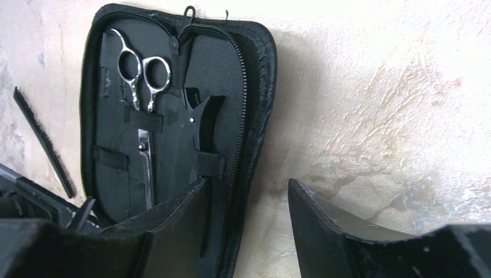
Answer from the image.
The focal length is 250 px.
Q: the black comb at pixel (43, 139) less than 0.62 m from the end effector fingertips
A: yes
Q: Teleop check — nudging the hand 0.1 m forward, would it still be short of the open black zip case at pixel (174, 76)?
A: no
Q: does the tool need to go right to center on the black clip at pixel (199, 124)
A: no
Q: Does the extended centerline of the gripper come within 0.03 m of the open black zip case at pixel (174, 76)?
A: no
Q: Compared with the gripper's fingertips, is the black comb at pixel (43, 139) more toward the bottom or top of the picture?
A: top
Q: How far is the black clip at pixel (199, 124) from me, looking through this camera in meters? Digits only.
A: 0.162
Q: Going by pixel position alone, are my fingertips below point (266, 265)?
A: no
